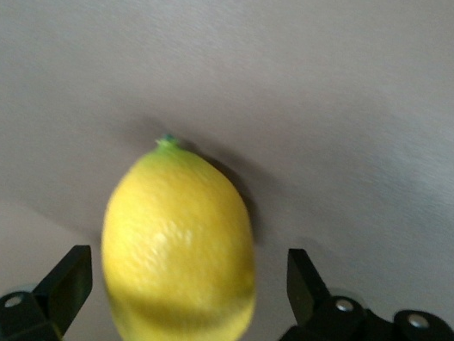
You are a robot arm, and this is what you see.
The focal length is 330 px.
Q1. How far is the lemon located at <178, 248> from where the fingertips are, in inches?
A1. 2in.

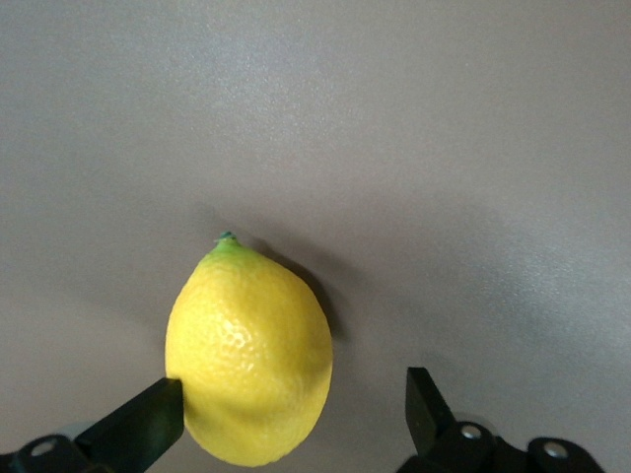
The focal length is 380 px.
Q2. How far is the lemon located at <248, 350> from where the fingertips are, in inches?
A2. 2in.

